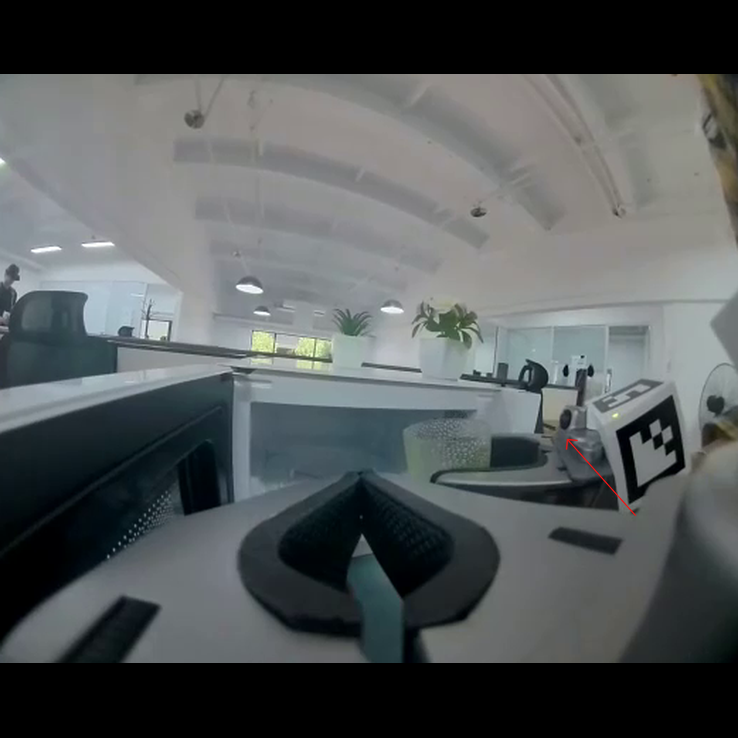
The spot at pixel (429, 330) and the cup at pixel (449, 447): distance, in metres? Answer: Going straight from the spot at pixel (429, 330) to the cup at pixel (449, 447) covers 0.23 meters.
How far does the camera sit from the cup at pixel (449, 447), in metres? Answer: From the lens, the cup at pixel (449, 447) is about 0.16 meters away.
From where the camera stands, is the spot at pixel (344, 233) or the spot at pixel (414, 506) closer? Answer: Between the spot at pixel (344, 233) and the spot at pixel (414, 506), the one more in the foreground is the spot at pixel (414, 506).
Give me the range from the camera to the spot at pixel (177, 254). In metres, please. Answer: The distance from the camera to the spot at pixel (177, 254) is 2.81 meters.
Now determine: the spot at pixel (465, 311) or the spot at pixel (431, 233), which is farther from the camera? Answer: Of the spot at pixel (465, 311) and the spot at pixel (431, 233), the one with the larger depth is the spot at pixel (431, 233).
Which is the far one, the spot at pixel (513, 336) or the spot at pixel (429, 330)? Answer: Between the spot at pixel (513, 336) and the spot at pixel (429, 330), the greater distance from the camera belongs to the spot at pixel (513, 336).
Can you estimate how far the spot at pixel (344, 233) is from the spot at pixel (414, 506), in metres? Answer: Going straight from the spot at pixel (414, 506) to the spot at pixel (344, 233) covers 4.32 meters.
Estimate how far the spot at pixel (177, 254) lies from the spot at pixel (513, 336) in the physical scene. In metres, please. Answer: The spot at pixel (513, 336) and the spot at pixel (177, 254) sit about 7.34 meters from each other.
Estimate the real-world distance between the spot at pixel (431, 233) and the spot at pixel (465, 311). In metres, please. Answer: Straight-line distance, the spot at pixel (431, 233) to the spot at pixel (465, 311): 3.92 meters.
